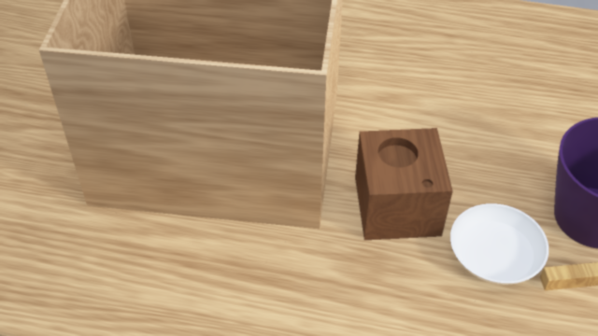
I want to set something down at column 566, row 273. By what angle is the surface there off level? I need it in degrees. 1
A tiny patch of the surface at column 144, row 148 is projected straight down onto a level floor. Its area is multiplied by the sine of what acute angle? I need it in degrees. 0
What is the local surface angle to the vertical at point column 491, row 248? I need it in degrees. 90
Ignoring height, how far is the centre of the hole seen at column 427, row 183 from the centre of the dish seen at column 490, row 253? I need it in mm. 80
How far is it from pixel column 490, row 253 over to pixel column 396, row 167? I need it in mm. 128
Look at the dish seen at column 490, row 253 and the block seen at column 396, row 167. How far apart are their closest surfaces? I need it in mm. 8
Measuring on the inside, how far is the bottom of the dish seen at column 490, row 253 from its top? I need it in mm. 15
